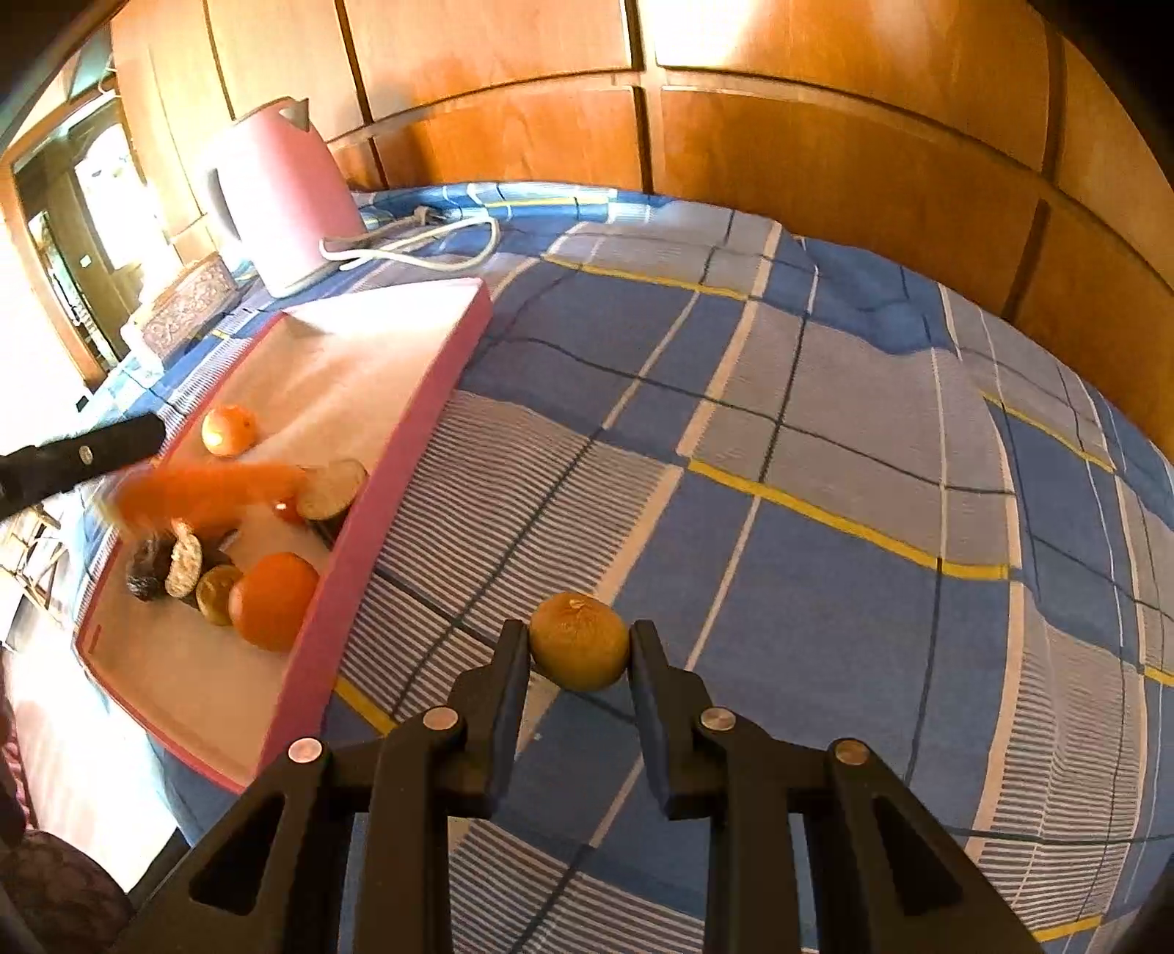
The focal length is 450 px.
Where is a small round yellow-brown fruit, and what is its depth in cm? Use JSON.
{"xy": [580, 647], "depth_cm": 10.8}
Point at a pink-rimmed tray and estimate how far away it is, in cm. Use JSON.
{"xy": [348, 376], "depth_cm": 25.5}
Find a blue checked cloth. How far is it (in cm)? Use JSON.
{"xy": [866, 511], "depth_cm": 16.9}
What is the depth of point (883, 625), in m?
0.139
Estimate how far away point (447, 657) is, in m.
0.148
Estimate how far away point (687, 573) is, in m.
0.162
